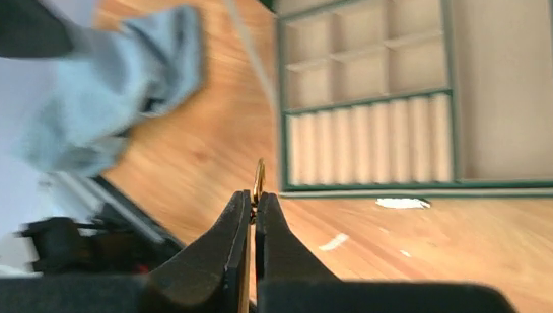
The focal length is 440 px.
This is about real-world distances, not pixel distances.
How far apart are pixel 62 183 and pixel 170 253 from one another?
31.2 cm

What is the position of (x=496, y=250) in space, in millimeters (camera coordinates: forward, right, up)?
(335, 168, -72)

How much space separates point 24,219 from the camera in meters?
0.808

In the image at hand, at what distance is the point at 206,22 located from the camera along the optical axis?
548mm

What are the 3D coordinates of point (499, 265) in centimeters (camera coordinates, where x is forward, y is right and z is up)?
(33.3, 17.0, -8.3)

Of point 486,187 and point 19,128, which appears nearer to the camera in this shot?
point 486,187

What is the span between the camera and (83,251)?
0.525 meters

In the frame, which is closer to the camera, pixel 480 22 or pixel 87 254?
pixel 480 22

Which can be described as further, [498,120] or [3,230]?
[3,230]

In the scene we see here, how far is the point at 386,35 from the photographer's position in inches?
13.26

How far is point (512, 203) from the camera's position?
1.078ft

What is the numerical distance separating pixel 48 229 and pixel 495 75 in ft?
1.640

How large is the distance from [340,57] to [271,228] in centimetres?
28.0

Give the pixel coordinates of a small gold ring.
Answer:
(259, 175)

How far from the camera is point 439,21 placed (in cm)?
32.0

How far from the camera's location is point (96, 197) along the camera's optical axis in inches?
27.21

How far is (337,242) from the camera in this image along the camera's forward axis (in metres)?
0.422

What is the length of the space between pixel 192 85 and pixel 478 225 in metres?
0.351
